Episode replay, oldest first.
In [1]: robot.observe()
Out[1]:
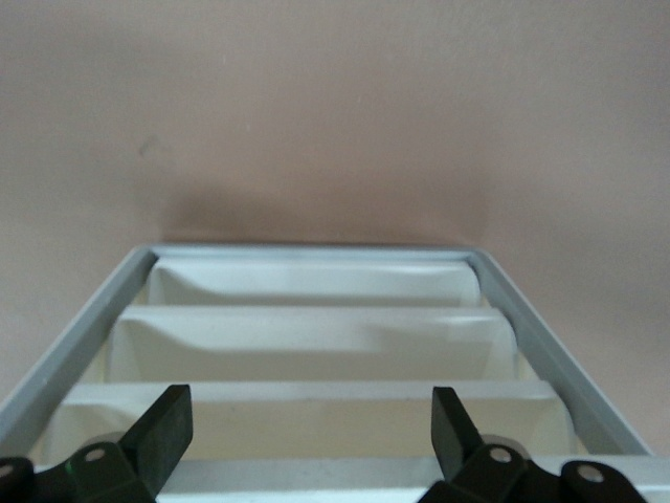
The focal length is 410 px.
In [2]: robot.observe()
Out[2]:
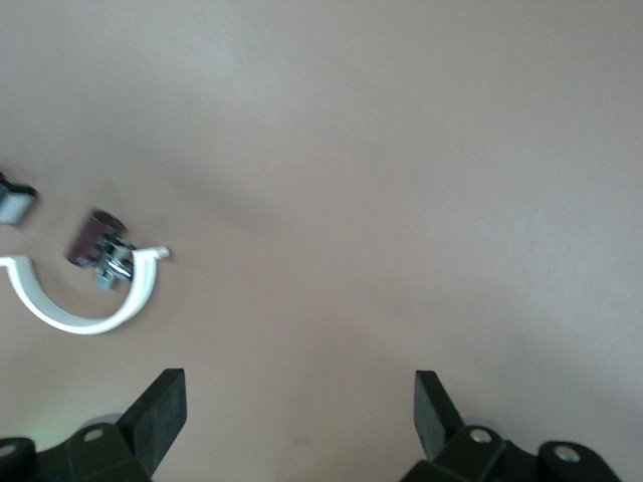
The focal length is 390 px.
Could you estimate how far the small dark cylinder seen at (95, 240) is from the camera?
Seen from the camera, the small dark cylinder seen at (95, 240) lies at a depth of 41.5 cm.
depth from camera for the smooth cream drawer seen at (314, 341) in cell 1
The camera depth at the smooth cream drawer seen at (314, 341) in cell 1 is 26.9 cm.
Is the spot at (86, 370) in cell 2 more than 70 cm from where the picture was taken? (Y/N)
N
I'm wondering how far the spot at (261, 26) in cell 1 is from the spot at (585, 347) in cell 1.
The spot at (261, 26) in cell 1 lies at a distance from the spot at (585, 347) in cell 1 of about 40.8 cm.
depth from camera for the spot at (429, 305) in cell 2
Seen from the camera, the spot at (429, 305) in cell 2 lies at a depth of 42.1 cm.
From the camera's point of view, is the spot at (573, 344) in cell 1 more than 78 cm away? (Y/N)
N
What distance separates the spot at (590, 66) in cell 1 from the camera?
The distance from the camera to the spot at (590, 66) in cell 1 is 27.9 cm.
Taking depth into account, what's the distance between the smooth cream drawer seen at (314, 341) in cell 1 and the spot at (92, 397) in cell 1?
Measured in 3D, the distance from the smooth cream drawer seen at (314, 341) in cell 1 to the spot at (92, 397) in cell 1 is 12.8 cm.
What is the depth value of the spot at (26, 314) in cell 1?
The camera is separated from the spot at (26, 314) in cell 1 by 36.3 cm.
